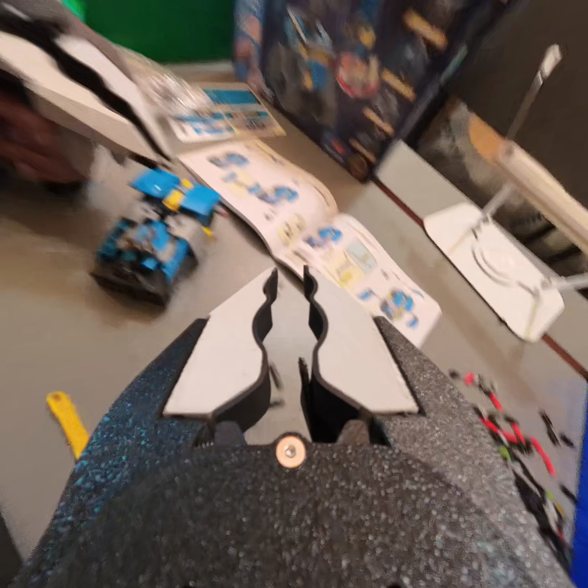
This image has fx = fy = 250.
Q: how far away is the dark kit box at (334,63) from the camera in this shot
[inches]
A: approximately 12.7 inches
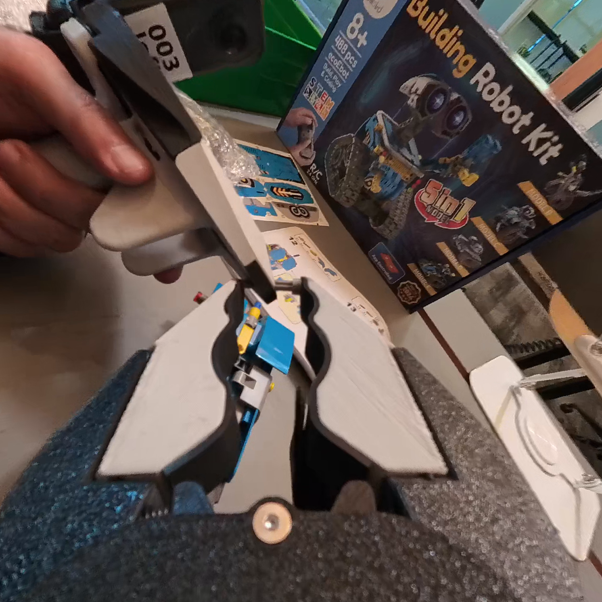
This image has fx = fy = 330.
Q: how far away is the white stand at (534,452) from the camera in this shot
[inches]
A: approximately 16.8 inches
